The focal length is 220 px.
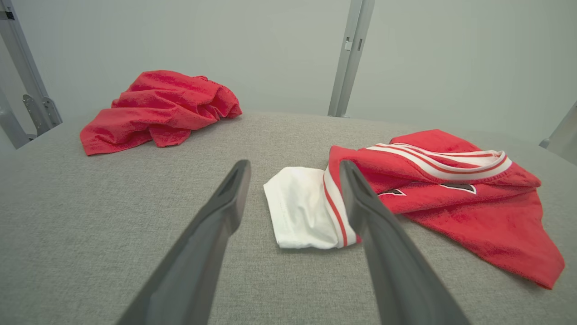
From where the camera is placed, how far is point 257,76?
0.721m

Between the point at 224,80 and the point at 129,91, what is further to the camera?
the point at 224,80

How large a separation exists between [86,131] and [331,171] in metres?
0.330

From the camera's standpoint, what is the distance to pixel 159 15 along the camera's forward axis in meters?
0.599

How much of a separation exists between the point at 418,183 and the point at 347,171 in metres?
0.196

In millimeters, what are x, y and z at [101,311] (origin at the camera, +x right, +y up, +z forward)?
(-133, -106, 153)

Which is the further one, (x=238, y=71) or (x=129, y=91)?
(x=238, y=71)

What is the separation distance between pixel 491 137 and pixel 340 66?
0.453 metres

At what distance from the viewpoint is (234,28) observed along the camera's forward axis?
0.636m

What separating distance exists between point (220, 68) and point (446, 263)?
28.64 inches

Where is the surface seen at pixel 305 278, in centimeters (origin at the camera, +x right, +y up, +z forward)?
(1.5, -9.7, 18.6)

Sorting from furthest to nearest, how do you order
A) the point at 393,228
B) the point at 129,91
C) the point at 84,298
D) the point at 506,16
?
the point at 506,16
the point at 129,91
the point at 84,298
the point at 393,228

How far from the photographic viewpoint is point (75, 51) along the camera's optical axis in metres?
0.630

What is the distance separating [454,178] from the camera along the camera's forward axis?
24.6 centimetres

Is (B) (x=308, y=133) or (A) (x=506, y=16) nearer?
(B) (x=308, y=133)

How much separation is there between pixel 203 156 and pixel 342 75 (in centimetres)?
60.7

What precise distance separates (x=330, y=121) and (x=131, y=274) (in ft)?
1.269

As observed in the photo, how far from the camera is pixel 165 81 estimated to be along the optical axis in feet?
1.047

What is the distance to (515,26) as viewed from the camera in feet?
2.213

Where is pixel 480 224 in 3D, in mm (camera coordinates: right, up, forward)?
(211, -68, 239)

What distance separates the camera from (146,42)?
0.636m

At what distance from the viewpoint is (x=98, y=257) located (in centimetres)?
17.9

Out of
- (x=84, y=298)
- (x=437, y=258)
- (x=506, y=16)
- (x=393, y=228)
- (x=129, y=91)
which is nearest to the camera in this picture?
(x=393, y=228)
